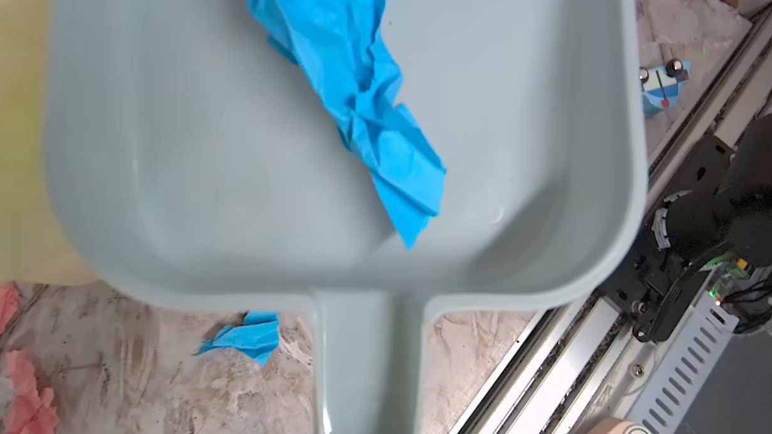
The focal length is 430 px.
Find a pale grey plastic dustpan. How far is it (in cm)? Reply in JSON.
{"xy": [219, 157], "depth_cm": 10.0}
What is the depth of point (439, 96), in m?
0.110
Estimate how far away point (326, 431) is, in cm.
8.0
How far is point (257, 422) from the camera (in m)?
0.349
